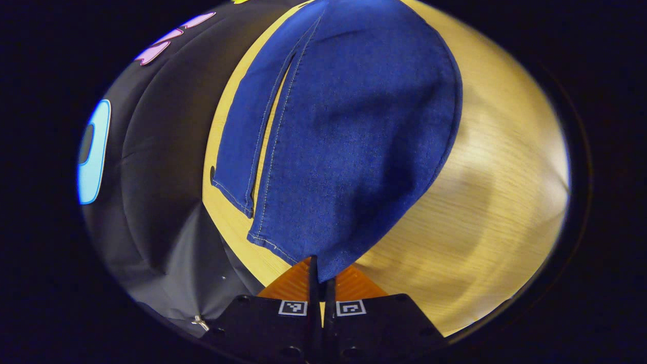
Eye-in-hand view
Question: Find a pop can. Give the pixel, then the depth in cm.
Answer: This photo doesn't show any pop can.

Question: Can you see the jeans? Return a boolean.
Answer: True

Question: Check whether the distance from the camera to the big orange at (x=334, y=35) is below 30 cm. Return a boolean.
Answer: I can't see the big orange here.

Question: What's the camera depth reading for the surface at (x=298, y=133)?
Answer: 15.4 cm

